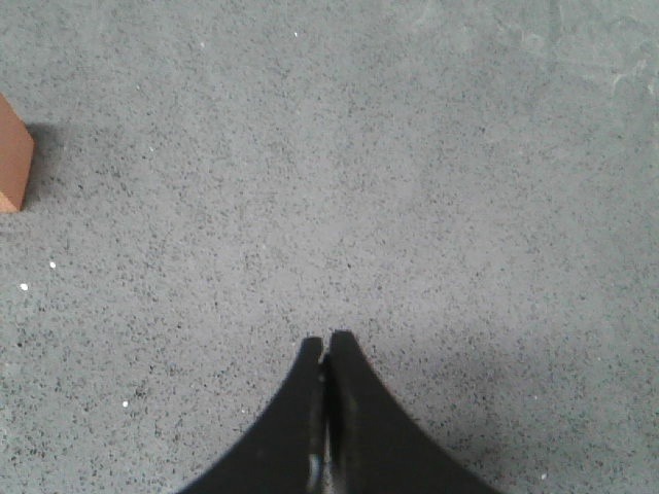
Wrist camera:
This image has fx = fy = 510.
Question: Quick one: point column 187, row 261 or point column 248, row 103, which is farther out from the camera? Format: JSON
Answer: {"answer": "point column 248, row 103"}

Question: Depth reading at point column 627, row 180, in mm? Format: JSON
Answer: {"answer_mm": 422}

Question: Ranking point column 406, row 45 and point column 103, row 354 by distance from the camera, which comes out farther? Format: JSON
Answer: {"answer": "point column 406, row 45"}

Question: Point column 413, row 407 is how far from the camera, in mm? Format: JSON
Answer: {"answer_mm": 323}

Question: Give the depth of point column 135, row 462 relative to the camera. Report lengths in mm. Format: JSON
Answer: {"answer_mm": 296}

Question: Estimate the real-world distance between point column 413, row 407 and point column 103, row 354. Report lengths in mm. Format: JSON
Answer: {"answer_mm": 198}

